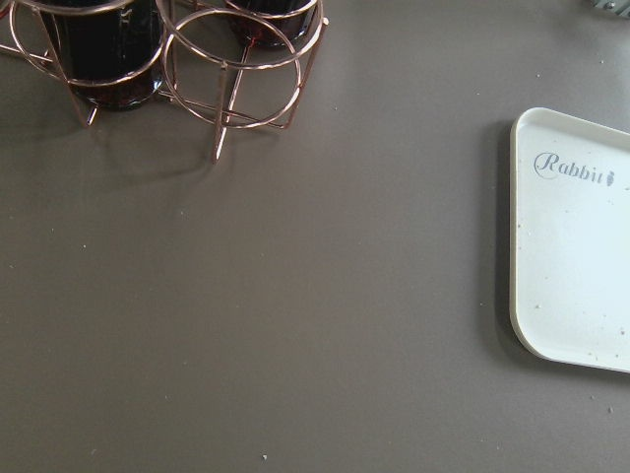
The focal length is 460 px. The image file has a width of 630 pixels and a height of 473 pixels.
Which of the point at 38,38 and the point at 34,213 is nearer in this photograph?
the point at 34,213

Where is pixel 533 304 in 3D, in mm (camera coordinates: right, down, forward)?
(173, 52, 364)

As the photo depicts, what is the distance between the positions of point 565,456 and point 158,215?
13.52 inches

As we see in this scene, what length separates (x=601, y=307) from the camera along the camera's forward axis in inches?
14.99

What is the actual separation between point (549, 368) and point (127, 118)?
36.7 cm

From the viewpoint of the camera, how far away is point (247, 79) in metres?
0.356

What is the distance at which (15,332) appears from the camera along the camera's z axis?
272 millimetres

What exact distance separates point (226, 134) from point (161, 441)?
212 mm

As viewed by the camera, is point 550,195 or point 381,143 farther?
point 550,195

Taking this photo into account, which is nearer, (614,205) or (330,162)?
(330,162)

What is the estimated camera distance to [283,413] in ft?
0.977

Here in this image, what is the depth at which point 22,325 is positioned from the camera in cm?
27.4

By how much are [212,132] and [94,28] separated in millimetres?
112

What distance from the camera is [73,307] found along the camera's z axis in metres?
0.284

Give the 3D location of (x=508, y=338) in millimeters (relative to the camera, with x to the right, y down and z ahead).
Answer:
(149, 76, 353)

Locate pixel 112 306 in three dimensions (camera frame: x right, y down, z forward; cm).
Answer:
(-12.8, 4.3, 28.9)

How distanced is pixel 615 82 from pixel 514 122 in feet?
0.511

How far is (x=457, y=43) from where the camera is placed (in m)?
0.421

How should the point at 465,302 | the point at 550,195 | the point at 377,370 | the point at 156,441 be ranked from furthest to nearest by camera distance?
the point at 550,195
the point at 465,302
the point at 377,370
the point at 156,441

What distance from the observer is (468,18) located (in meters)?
0.432

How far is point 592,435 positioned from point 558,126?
262 millimetres

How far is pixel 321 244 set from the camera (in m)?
0.335

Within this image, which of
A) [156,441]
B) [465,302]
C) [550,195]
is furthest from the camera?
[550,195]
